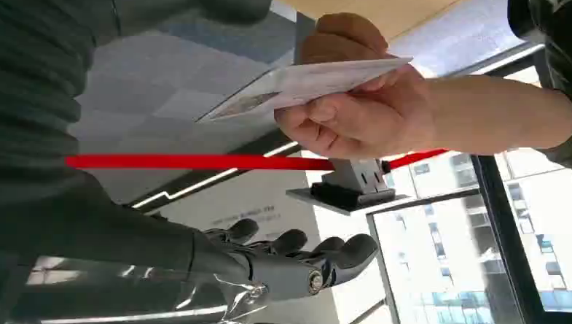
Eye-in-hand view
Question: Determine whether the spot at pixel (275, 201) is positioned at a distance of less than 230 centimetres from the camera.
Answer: No.

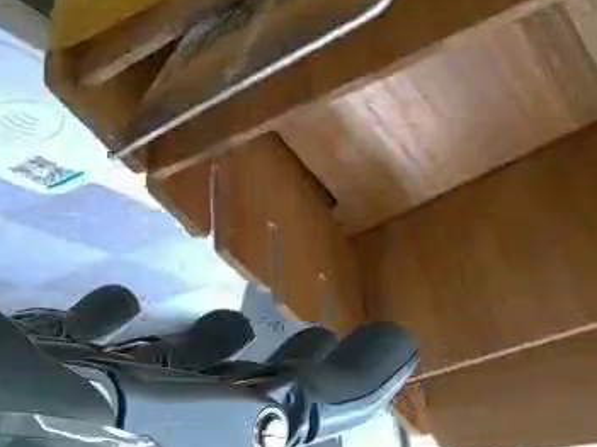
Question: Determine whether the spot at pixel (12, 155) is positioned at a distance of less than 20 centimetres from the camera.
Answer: No.

